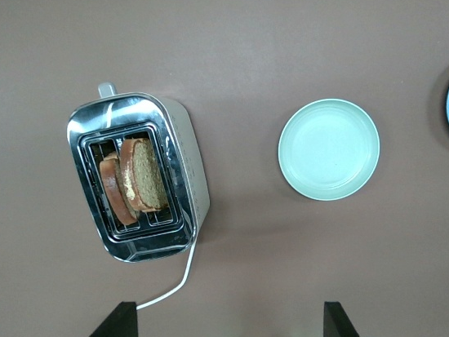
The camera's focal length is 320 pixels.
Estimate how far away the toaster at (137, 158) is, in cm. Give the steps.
Real size ≈ 24.6 cm
Endpoints: (119, 94), (165, 256)
Size in the image = √((165 − 119)² + (256 − 94)²) = 168 px
Distance from the camera = focal length × real size ÷ size in the image = 320 × 24.6 ÷ 168 = 46.9 cm
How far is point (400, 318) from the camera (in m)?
0.730
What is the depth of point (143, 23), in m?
0.580
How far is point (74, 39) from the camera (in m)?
0.585
